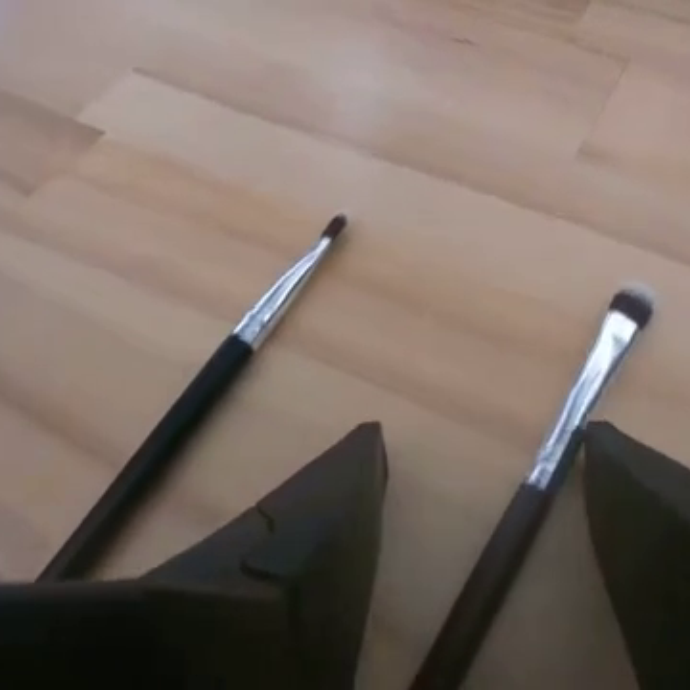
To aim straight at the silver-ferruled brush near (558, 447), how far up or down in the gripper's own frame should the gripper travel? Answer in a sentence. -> In the end effector frame, the vertical misalignment between the approach axis and the silver-ferruled brush near (558, 447) is 15 mm up.
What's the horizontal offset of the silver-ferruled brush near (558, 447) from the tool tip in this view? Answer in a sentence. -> Relative to the jaws, the side-to-side position of the silver-ferruled brush near (558, 447) is 7 mm right.
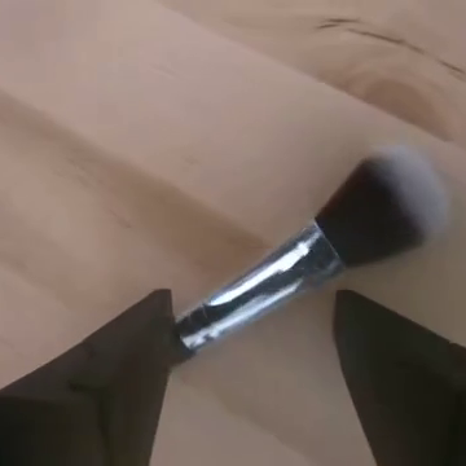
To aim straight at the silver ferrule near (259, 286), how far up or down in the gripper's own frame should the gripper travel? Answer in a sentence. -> In the end effector frame, the vertical misalignment between the approach axis and the silver ferrule near (259, 286) is 9 mm up.
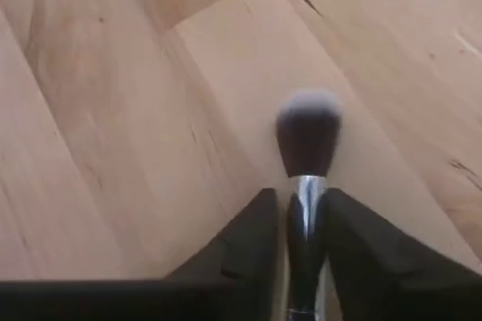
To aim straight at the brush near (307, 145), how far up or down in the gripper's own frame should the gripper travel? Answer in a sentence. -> In the end effector frame, the vertical misalignment between the approach axis and the brush near (307, 145) is 16 mm up.
